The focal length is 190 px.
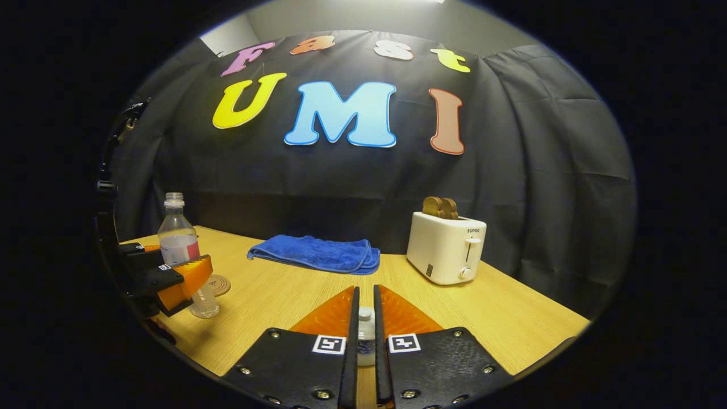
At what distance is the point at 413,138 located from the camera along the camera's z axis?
0.53 meters

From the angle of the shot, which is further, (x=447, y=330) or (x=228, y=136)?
(x=228, y=136)

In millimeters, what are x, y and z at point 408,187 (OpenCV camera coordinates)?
(138, -77, 543)

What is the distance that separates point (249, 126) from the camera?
18.72 inches

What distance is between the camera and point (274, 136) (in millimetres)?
492

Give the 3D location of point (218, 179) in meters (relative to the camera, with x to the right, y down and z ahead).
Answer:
(-0.539, -0.124, 0.502)

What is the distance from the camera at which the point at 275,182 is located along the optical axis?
1.691ft

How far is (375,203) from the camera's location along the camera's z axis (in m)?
0.54

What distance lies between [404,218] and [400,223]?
22 mm

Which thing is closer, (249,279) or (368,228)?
(249,279)

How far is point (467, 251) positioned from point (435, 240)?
75mm

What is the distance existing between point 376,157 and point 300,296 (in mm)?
458

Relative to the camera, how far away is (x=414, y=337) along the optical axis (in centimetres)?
6.3

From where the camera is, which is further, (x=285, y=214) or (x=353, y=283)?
(x=285, y=214)

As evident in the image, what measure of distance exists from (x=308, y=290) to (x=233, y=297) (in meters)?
0.15

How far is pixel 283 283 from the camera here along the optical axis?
31.1 cm

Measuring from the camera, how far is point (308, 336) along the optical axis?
63 mm
